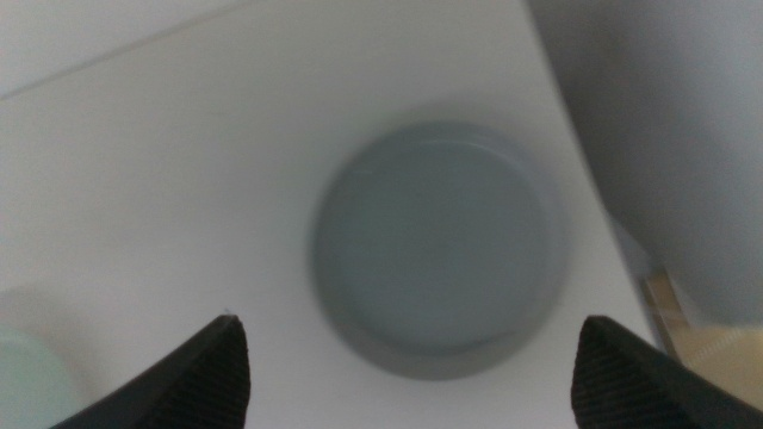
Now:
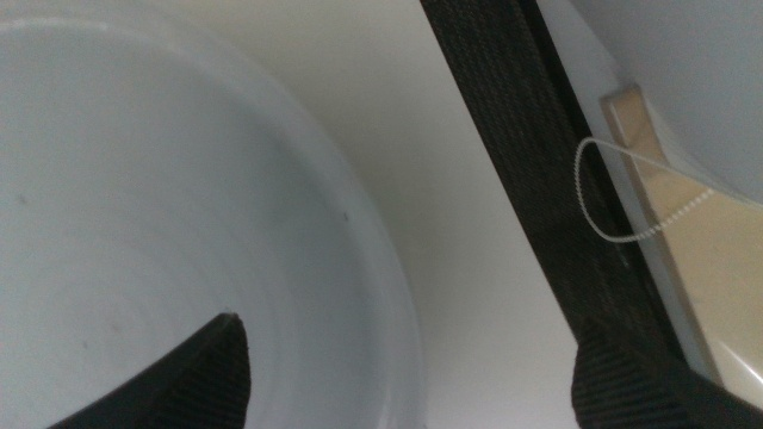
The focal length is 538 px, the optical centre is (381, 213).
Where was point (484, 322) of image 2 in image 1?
[568, 254]
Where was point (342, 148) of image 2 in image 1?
[520, 180]
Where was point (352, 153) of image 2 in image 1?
[523, 182]
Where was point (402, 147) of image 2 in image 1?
[543, 181]
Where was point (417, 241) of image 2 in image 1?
[544, 219]
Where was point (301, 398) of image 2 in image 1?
[487, 280]
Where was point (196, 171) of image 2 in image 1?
[463, 183]
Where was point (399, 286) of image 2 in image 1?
[534, 239]
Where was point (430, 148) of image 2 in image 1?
[553, 183]
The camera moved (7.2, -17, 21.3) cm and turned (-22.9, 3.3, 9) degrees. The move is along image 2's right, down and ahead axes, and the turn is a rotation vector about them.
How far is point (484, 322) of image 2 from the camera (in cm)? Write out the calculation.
Match in image 1: (568, 254)
Lens distortion: small
Corrected for the turn = (568, 254) rotated by (22.9, -3.3, -9) degrees = (531, 5)
Shift in y = 5 - 322 = -317 px
Pixels from centre = 5 - 213 = -208 px
Depth = (focal length * move down - pixels from centre * move ahead) / shift = (538 * (-17) - (-208) * 21.3) / (-317) = (-9146 - (-4430.4)) / (-317) = -4715.6 / (-317) = 14.9 cm
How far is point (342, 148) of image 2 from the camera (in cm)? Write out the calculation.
Match in image 1: (520, 180)
Lens distortion: small
Corrected for the turn = (520, 180) rotated by (22.9, -3.3, -9) degrees = (476, -74)
Shift in y = -74 - 148 = -222 px
Pixels from centre = -74 - 213 = -287 px
Depth = (focal length * move down - pixels from centre * move ahead) / shift = (538 * (-17) - (-287) * 21.3) / (-222) = (-9146 - (-6113.1)) / (-222) = -3032.9 / (-222) = 13.7 cm
